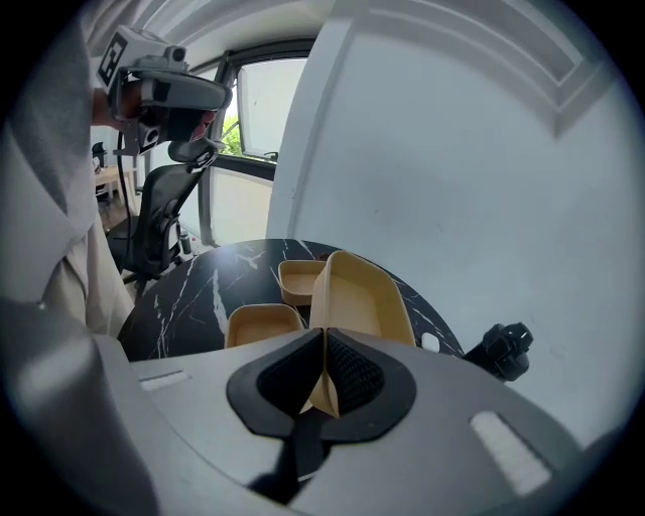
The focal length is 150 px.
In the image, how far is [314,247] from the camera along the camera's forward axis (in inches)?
22.70

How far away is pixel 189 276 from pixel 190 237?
53.43 inches

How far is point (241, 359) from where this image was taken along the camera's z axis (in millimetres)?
60

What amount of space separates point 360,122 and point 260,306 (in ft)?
1.987

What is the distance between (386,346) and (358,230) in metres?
0.527

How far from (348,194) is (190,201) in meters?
1.485

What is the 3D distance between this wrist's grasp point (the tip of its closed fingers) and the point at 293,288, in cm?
27.0

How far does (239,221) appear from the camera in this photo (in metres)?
1.131

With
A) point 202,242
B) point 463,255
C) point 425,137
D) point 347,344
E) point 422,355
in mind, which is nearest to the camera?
point 422,355

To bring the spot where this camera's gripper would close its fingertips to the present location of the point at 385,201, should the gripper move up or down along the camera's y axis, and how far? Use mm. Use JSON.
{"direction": "up", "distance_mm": 242}

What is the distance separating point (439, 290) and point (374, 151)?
1.948 ft

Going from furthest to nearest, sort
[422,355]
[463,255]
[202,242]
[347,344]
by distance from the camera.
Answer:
[202,242] → [463,255] → [347,344] → [422,355]

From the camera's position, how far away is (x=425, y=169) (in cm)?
41.2

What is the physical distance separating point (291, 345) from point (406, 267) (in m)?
0.590

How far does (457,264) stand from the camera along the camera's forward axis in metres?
0.478

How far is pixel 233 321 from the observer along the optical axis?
214mm

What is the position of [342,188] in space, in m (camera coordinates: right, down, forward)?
(0.066, -0.241, 0.531)

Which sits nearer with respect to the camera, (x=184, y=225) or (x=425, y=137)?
(x=425, y=137)

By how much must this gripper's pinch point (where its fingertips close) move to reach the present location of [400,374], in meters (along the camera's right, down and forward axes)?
(0.039, -0.002, -0.056)

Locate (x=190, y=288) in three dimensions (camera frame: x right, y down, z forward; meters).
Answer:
(-0.287, 0.074, 0.263)

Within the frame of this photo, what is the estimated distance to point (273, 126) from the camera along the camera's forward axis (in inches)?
36.87

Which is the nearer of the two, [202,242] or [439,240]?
[439,240]

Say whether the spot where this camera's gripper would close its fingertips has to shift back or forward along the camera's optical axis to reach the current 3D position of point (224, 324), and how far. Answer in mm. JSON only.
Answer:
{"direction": "forward", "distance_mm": 127}

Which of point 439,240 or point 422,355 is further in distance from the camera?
point 439,240

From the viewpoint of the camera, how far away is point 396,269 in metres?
0.578

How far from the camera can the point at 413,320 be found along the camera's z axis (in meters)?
0.372

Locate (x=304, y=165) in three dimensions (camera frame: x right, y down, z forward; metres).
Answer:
(-0.070, -0.325, 0.509)
